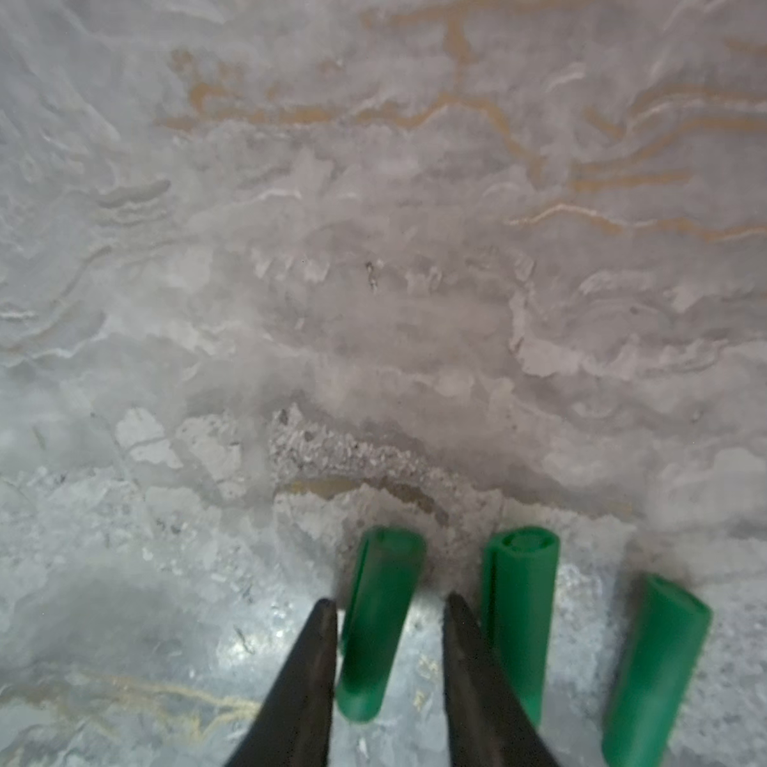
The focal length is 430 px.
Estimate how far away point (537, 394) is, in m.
0.090
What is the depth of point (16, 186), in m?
0.095
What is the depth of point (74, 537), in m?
0.108
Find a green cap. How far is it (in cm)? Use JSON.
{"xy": [389, 555], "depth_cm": 9.0}
